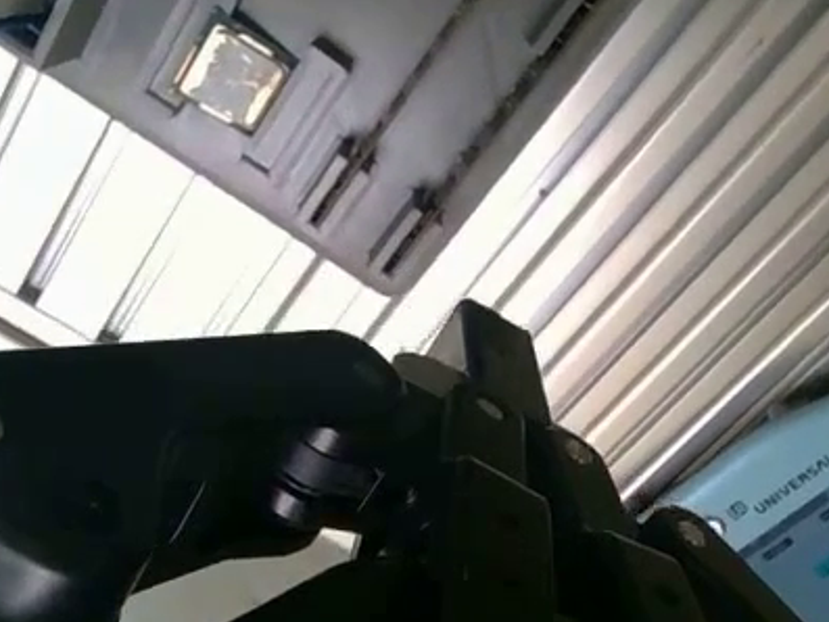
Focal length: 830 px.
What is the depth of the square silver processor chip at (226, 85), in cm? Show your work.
True size: about 3.6 cm
Opposite edges: (208, 114), (258, 37)
Size in the image = sqrt((258 - 208)^2 + (114 - 37)^2) = 92 px
Distance = focal length * true size / size in the image = 830 * 3.6 / 92 = 32.5 cm
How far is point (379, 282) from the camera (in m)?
0.369
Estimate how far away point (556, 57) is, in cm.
31.5
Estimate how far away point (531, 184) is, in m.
0.356
